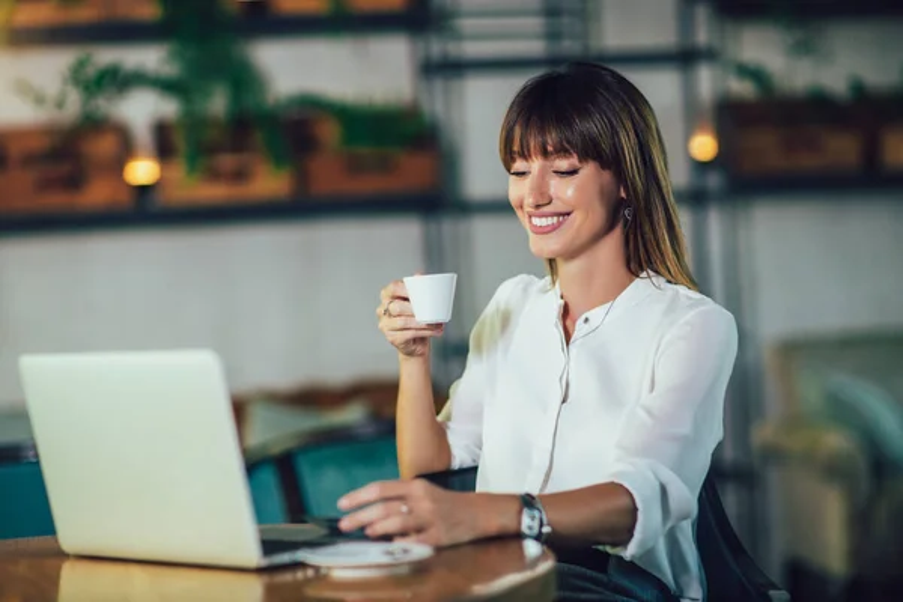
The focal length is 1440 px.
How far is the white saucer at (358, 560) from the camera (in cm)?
135.4
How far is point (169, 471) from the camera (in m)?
1.366
